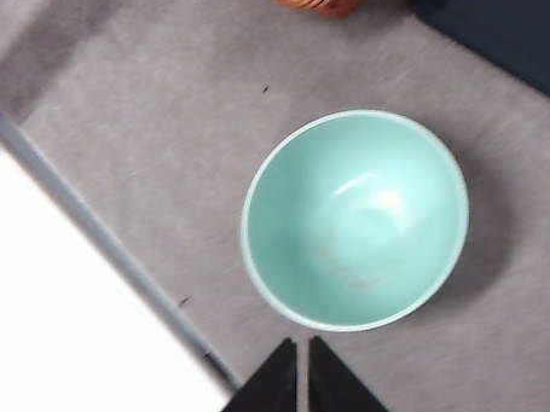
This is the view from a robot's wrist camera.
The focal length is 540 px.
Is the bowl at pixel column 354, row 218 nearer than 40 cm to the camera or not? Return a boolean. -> True
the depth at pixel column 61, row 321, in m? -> 0.390 m
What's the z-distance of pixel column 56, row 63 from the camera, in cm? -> 47.0 cm
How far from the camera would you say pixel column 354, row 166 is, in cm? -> 33.1 cm
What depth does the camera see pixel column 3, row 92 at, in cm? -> 48.2 cm
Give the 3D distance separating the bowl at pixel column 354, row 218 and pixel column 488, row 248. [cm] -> 8.1 cm
